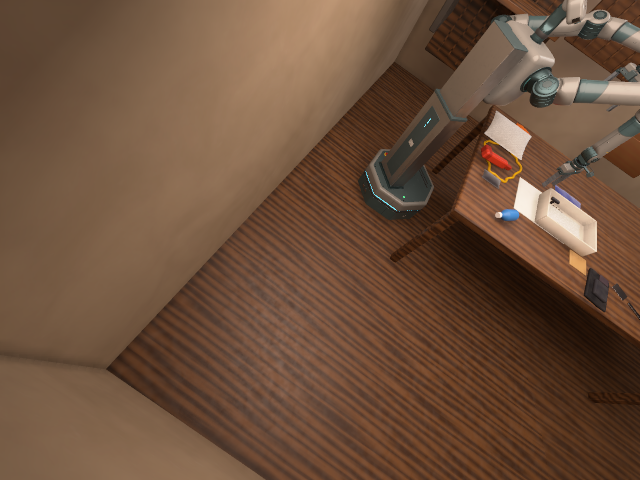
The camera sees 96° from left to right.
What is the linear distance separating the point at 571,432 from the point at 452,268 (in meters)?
1.386

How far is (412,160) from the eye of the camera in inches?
75.81

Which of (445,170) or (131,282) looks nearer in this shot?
(131,282)

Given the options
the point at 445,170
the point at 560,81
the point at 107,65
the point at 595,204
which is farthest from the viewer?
the point at 445,170

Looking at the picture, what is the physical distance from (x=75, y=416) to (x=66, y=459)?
0.765ft

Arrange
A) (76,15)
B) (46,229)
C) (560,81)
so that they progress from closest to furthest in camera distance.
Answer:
(76,15)
(46,229)
(560,81)

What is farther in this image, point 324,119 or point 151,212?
point 324,119

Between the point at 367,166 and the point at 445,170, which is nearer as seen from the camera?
the point at 367,166

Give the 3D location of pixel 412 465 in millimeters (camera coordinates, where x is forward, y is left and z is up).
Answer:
(1640, -529, -1290)

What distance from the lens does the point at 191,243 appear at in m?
1.366

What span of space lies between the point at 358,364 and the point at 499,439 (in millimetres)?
1070

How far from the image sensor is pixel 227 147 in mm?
1086

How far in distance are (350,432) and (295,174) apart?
1777 mm

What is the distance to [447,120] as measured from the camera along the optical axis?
1637 mm

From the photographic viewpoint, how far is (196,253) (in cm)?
151.6

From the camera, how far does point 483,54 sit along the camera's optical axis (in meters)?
1.424

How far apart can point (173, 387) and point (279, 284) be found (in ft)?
2.545

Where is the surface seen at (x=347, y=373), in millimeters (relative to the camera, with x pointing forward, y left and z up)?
(1747, -168, -813)

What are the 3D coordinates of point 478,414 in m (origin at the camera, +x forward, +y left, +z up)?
(1.899, -1.049, -1.155)

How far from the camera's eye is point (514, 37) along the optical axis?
1.340 meters

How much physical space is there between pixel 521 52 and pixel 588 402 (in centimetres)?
258.1

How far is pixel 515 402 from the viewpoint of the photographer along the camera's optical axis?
202.4 cm

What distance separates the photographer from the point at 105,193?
68.6 centimetres
